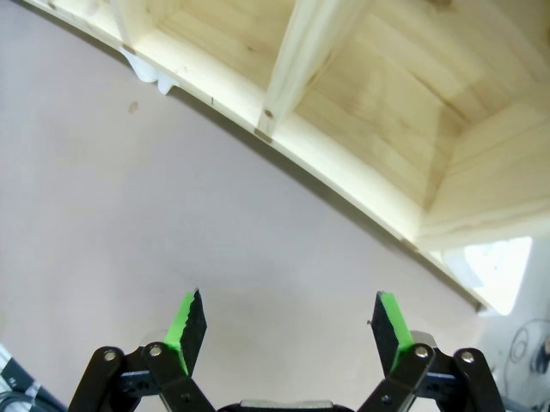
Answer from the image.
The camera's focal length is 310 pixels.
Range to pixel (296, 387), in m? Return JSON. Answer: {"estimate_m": 0.324}
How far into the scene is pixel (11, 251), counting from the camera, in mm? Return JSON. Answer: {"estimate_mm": 282}
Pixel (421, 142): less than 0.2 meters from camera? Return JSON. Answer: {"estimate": false}
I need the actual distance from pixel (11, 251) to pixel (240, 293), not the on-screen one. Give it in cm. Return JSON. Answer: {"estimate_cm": 29.5}
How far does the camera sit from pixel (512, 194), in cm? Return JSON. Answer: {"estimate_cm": 19.1}
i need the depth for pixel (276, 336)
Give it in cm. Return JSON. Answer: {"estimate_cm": 33.1}
